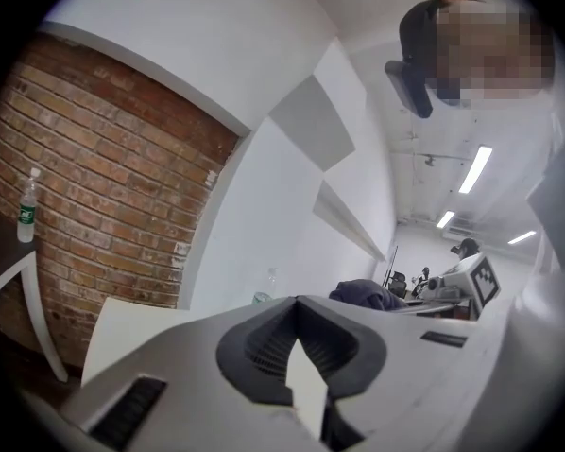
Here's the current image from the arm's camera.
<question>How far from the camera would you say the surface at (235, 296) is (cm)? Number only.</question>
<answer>48.7</answer>
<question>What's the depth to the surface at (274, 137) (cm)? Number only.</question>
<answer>48.8</answer>
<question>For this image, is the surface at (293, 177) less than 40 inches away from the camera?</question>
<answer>Yes.</answer>
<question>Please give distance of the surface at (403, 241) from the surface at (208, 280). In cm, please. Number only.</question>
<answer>536.7</answer>
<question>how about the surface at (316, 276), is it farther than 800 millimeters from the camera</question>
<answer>Yes.</answer>
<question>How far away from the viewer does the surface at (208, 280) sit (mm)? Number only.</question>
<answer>417</answer>
